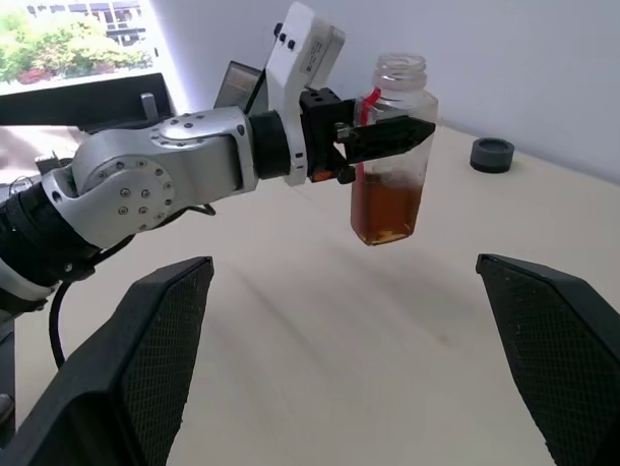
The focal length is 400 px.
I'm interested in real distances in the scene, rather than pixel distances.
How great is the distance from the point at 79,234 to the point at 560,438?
252 millimetres

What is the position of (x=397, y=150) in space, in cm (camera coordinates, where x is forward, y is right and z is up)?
(28.3, 6.2, 5.8)

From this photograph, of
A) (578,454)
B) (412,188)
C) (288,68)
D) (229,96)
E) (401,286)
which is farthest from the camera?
(229,96)

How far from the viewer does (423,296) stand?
16.11 inches

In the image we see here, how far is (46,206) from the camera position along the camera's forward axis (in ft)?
0.771

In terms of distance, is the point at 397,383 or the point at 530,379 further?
the point at 397,383

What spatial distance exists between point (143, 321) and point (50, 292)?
241mm

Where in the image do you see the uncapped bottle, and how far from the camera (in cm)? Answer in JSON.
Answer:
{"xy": [389, 201], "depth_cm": 33.5}

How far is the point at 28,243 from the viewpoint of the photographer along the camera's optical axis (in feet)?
0.771

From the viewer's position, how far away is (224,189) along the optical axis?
0.267 metres

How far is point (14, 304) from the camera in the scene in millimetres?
249

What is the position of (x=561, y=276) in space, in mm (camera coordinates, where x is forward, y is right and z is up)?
(78, 49, -8)

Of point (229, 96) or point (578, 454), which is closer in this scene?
point (578, 454)

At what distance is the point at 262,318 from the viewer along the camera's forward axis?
39.4 centimetres

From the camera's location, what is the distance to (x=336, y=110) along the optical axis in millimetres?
276

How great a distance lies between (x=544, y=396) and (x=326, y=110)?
0.227m

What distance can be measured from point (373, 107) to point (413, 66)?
0.124 ft

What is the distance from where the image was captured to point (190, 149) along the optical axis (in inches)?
9.50
